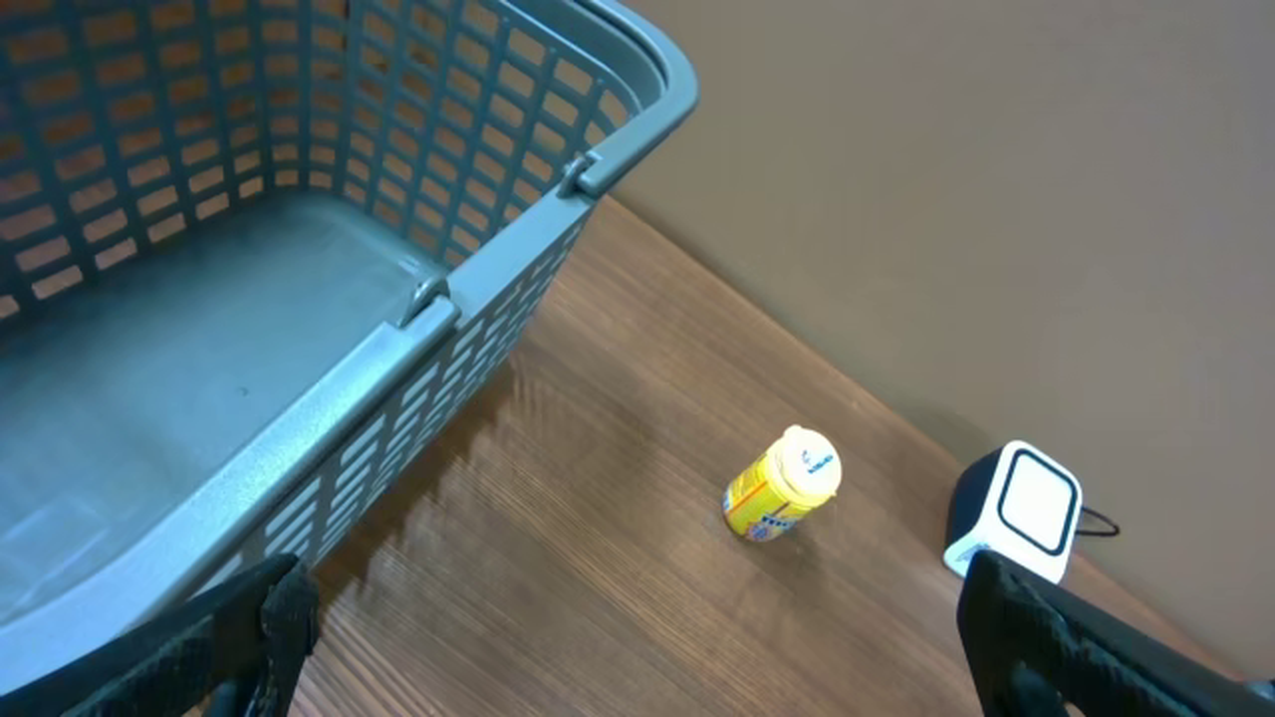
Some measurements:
<question>would the yellow can be more than 2 centimeters across
(Y/N)</question>
<answer>Y</answer>
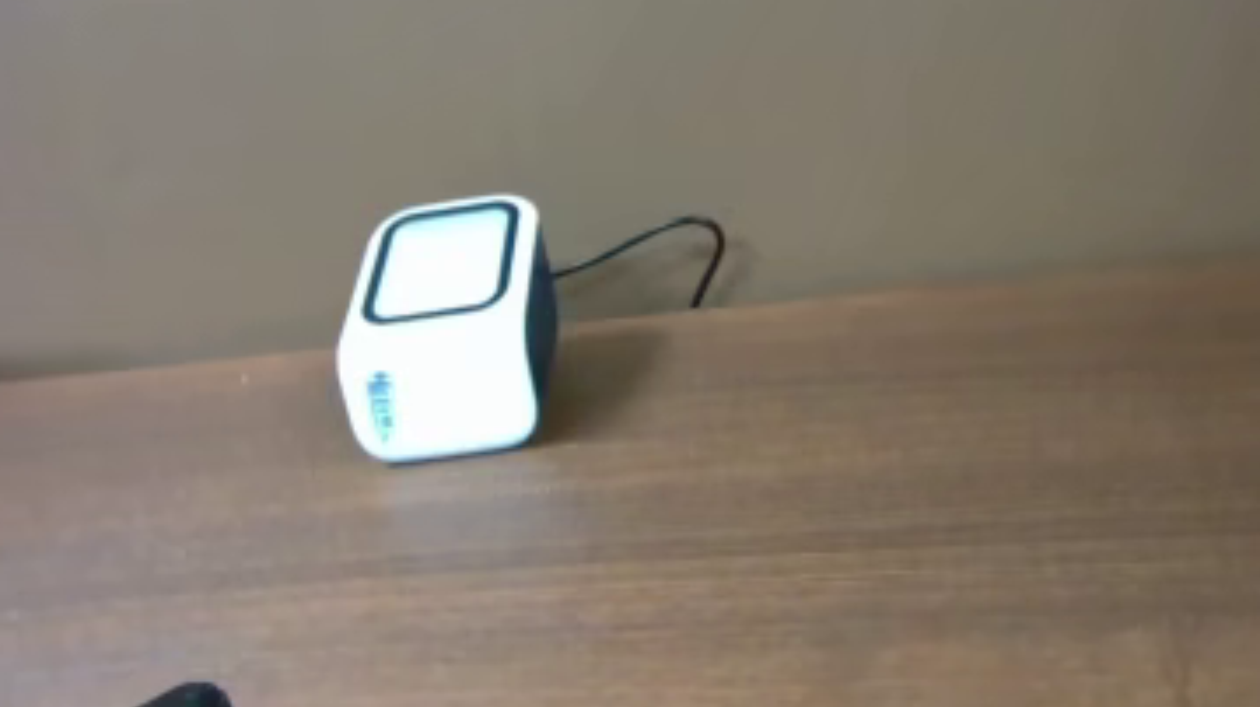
<question>would the white barcode scanner be more than 5 centimeters across
(Y/N)</question>
<answer>Y</answer>
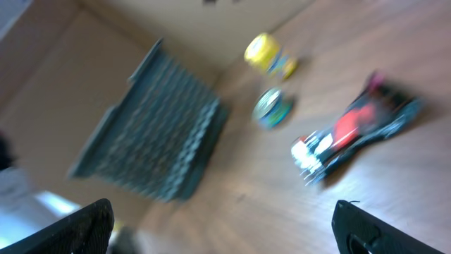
<question>would the can located at (x=266, y=56) be more than 10 centimeters across
(Y/N)</question>
<answer>N</answer>
